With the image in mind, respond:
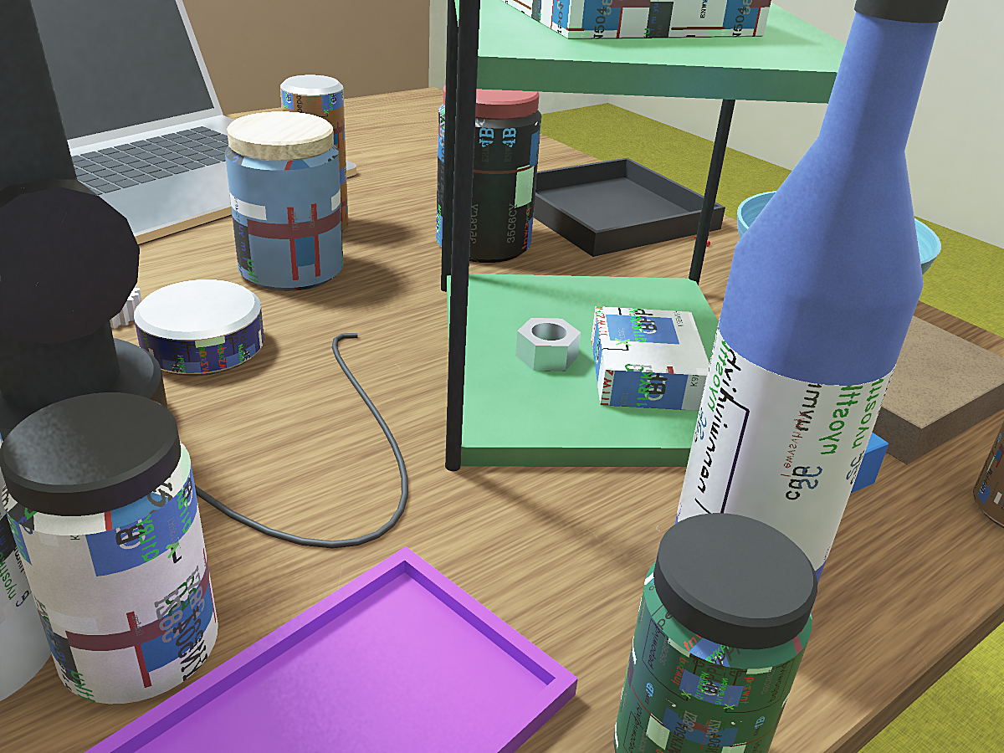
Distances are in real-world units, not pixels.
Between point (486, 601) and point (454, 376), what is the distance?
126 millimetres

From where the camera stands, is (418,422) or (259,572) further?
(418,422)

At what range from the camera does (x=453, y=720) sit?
382 millimetres

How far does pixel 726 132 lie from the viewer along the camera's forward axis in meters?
0.672

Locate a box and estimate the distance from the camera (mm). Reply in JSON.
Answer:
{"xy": [648, 358], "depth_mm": 571}

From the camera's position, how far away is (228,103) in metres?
2.279

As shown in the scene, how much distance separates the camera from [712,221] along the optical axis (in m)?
0.865

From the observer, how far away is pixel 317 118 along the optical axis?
0.699 meters

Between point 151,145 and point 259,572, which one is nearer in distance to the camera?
point 259,572

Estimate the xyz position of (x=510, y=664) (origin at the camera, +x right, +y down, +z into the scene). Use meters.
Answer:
(0.004, 0.134, 0.409)

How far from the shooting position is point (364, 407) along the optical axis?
58.1 centimetres

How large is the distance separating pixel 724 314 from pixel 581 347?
0.845 feet

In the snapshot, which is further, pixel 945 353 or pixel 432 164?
pixel 432 164

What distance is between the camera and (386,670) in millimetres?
402

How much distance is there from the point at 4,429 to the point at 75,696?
0.173 m

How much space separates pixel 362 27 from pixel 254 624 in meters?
2.273

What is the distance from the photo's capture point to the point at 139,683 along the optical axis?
37.2 cm

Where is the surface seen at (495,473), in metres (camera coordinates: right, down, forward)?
(-0.004, 0.059, 0.531)
